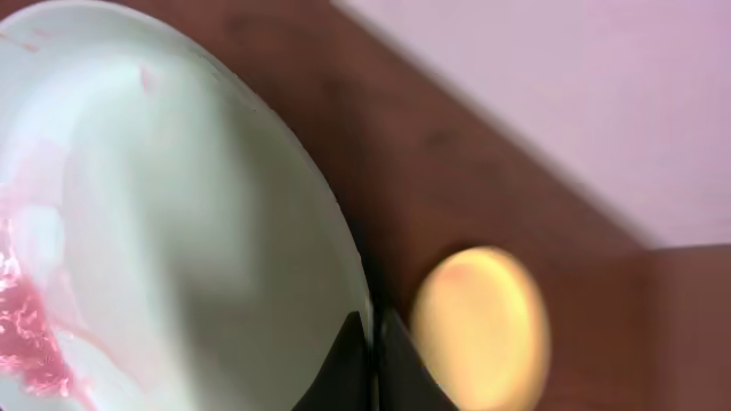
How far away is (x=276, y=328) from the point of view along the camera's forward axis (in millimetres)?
112

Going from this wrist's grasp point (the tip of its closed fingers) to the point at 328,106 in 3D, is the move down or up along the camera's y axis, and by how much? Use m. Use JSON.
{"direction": "up", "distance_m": 0.136}

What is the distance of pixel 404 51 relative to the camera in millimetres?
436

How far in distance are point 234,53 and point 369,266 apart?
0.240 meters

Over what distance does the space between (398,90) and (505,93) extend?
0.135 meters

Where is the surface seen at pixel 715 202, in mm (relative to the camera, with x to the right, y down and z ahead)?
(530, -2, 550)

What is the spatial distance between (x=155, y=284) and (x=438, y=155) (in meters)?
0.387

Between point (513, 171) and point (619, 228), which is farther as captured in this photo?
point (619, 228)

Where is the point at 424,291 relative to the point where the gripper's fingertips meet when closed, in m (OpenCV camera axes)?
(0.067, 0.060, 0.304)

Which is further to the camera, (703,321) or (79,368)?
(703,321)

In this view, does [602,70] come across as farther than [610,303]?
No

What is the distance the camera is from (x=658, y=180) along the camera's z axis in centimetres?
54.1

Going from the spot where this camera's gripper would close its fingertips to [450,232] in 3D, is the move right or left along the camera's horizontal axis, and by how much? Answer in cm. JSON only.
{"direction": "right", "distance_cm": 10.6}

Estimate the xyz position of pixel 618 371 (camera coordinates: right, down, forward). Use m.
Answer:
(0.405, 0.265, 0.580)

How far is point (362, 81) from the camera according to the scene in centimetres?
41.8

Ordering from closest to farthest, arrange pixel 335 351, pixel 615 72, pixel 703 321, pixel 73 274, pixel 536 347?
pixel 335 351, pixel 73 274, pixel 615 72, pixel 536 347, pixel 703 321

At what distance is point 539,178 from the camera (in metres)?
0.575

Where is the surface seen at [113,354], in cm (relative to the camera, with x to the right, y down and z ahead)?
(-8.5, 5.2, 12.6)

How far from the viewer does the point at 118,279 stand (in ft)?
0.398

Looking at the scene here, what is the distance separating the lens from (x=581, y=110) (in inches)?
17.87

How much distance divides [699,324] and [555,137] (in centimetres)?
41.7

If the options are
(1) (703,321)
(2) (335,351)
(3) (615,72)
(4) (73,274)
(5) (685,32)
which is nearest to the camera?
(2) (335,351)

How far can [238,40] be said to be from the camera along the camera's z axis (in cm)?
34.5

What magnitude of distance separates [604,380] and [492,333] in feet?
0.873

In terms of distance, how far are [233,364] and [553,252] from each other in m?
0.544

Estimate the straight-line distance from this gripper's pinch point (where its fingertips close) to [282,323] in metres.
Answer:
0.029

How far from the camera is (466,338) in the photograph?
1.365 ft
